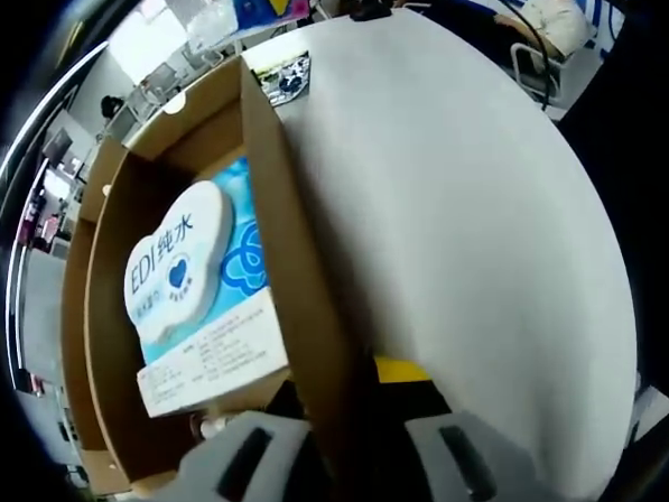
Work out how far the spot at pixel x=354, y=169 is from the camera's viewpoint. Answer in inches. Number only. 6.6
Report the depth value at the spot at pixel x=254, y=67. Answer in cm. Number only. 32.7
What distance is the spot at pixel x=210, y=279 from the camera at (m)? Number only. 0.094
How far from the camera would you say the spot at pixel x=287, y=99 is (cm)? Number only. 23.5
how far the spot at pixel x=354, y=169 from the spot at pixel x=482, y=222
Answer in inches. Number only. 3.9
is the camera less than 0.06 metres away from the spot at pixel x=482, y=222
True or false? False.
